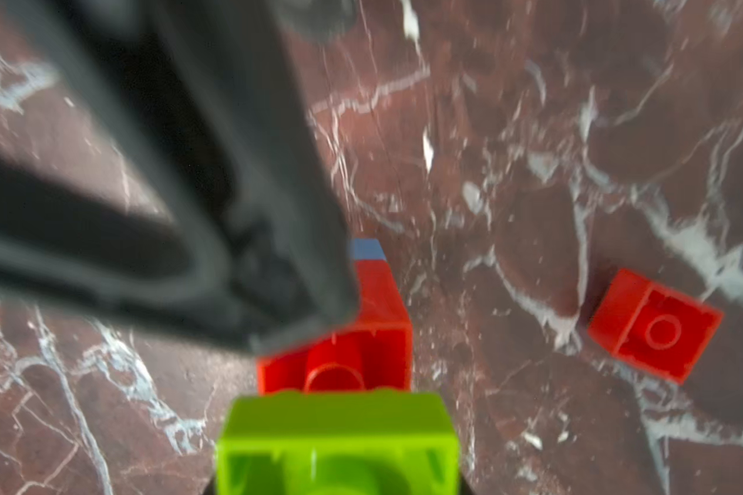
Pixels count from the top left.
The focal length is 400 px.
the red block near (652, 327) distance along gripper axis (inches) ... 2.5
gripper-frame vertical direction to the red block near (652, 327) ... down
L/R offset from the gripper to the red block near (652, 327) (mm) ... right by 128
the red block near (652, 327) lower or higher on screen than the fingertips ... higher
